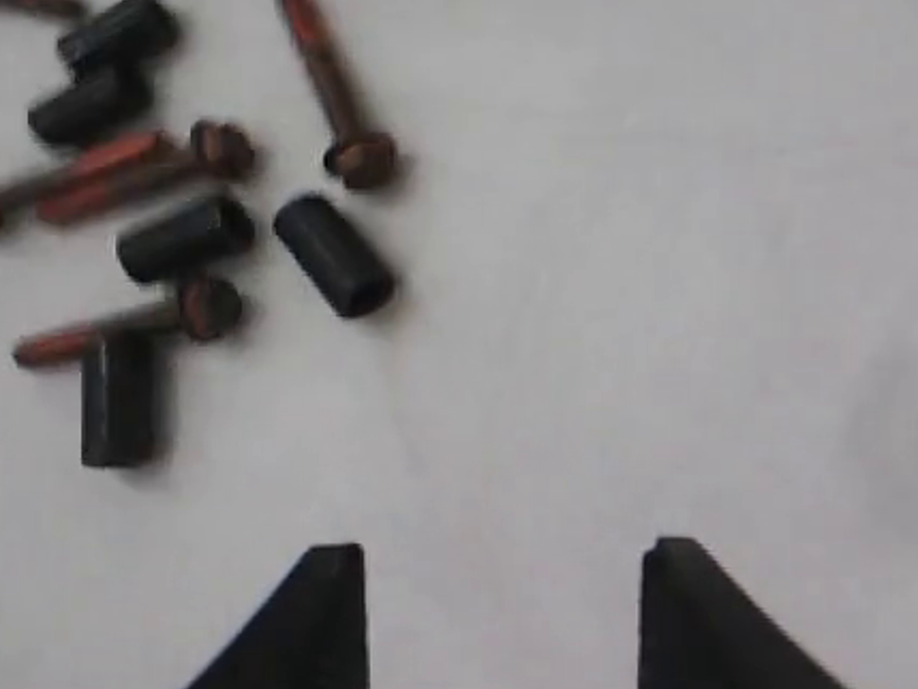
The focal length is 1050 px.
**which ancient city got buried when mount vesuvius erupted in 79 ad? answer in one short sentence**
pompeii was buried by the eruption, along with nearby herculaneum.

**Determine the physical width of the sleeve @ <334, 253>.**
0.7 inches

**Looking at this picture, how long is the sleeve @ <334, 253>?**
1.4 inches

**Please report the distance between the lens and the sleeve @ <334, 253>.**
10.6 inches

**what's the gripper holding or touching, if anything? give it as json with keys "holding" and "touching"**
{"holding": null, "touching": null}

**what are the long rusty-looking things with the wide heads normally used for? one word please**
fastening

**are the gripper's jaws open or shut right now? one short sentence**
the jaws are open, with a wide gap between them.

